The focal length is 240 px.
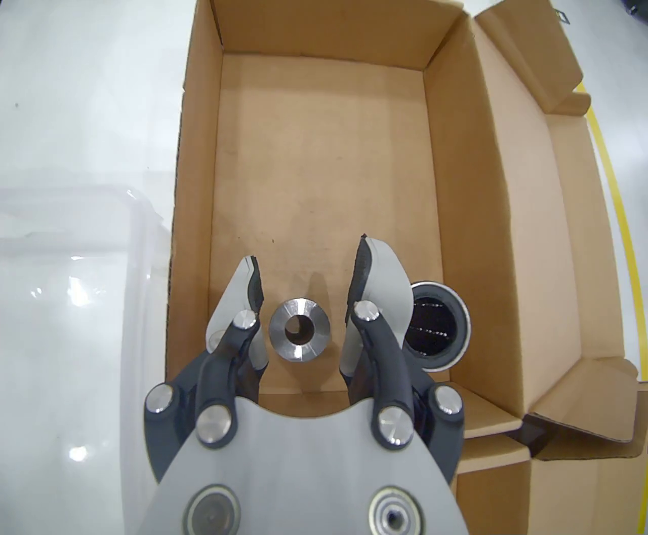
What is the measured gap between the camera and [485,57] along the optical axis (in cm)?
18.2

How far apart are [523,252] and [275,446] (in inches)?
7.57

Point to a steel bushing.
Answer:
[298, 330]

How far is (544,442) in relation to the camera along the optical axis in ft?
0.453

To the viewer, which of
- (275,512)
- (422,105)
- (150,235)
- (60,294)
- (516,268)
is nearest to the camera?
(275,512)

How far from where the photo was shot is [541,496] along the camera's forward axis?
0.464 feet

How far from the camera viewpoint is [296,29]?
20.1 cm

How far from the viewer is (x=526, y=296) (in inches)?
6.15

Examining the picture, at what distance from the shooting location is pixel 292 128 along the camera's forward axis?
0.713 ft

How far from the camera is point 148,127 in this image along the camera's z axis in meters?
0.207

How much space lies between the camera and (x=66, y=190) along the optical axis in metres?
0.101

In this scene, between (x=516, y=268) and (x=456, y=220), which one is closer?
(x=516, y=268)

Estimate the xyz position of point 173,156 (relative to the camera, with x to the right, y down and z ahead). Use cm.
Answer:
(-12.5, -9.0, 20.6)

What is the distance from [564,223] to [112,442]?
494mm

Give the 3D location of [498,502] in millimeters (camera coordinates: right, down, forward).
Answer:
(134, 178, 157)

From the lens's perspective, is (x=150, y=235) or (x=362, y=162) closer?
(x=150, y=235)

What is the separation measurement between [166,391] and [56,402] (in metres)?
0.203

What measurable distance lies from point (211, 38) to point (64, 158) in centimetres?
16.3
